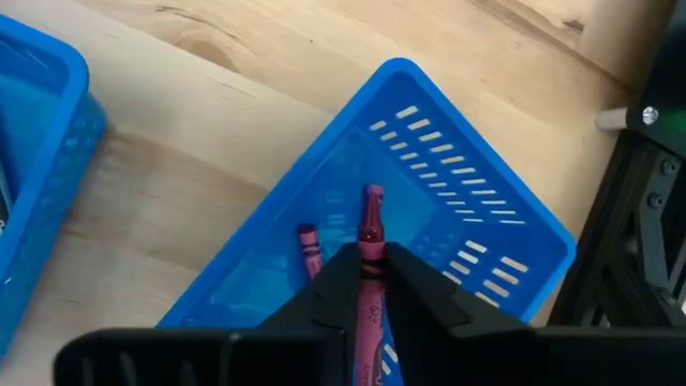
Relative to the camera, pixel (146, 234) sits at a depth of 6.0 inches.
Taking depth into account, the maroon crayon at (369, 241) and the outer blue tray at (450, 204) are 3.7 inches apart.
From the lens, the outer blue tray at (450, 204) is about 7.1 inches away.
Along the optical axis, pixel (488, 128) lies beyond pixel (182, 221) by 1.3 inches.
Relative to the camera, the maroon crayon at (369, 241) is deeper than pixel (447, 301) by 1.3 inches.
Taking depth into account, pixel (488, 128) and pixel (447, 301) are 5.7 inches apart.
